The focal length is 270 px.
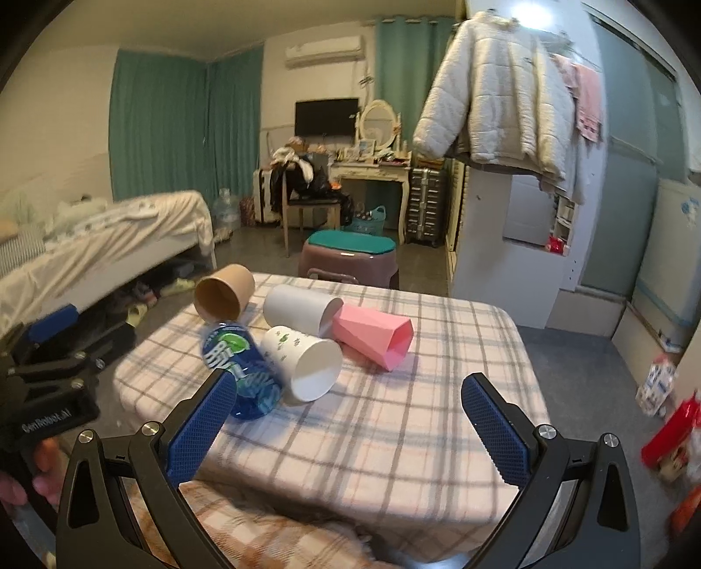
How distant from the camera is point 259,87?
98.78 inches

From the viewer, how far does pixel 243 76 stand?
246.5 cm

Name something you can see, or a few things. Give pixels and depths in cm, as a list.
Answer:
- desk [438,394]: 29.5 cm

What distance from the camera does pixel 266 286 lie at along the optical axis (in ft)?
1.734

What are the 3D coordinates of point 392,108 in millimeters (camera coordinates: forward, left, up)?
(2249, -429, 1876)

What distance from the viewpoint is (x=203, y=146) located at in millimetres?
2994

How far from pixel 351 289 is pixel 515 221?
1.170m

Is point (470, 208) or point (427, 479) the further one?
point (470, 208)

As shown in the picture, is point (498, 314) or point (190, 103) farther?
point (190, 103)

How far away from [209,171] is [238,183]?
0.582 metres

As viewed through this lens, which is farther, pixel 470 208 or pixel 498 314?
pixel 470 208

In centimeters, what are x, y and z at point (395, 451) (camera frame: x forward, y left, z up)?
(22.9, -4.4, -15.4)

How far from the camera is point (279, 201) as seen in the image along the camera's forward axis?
1946 millimetres

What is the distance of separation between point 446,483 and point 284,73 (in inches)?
142.78

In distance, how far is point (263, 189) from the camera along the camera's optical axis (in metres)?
2.686

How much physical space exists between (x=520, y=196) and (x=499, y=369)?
4.418 feet

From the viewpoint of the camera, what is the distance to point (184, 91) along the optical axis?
224.8cm

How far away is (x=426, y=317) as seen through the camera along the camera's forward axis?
1.446 ft
